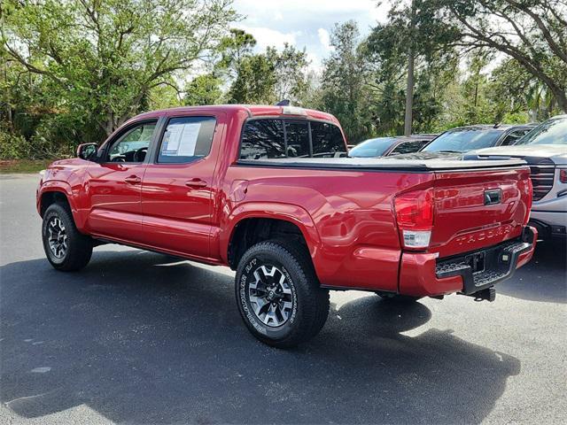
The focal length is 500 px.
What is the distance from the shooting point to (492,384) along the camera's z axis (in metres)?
3.32

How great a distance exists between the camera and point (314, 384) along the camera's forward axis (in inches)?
130

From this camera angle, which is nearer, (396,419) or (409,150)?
(396,419)

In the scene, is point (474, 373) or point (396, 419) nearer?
point (396, 419)

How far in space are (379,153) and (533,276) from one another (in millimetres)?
5804

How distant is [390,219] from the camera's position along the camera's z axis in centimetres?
318

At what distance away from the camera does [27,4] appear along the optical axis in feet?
69.3

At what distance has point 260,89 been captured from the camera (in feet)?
124

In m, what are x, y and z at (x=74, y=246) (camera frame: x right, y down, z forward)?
(-2.44, 0.40, 5.82)

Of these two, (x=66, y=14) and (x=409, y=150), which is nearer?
(x=409, y=150)

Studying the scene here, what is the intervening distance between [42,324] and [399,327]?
3.12 metres

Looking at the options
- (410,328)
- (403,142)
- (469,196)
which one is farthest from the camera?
(403,142)

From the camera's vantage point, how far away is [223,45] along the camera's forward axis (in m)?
24.0

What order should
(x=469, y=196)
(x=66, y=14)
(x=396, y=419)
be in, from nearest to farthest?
(x=396, y=419), (x=469, y=196), (x=66, y=14)

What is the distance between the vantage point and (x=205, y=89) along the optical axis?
2458cm

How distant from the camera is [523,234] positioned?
413cm

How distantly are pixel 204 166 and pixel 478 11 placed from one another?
770 inches

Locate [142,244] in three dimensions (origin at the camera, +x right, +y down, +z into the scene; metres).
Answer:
(-1.46, 0.33, 5.12)

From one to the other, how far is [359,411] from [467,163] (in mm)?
1798

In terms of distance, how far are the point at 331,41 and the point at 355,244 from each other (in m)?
42.5

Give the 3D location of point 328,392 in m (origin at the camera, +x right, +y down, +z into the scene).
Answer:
(0.29, 1.16, 3.20)

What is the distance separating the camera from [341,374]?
136 inches

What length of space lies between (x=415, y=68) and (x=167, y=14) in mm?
12557
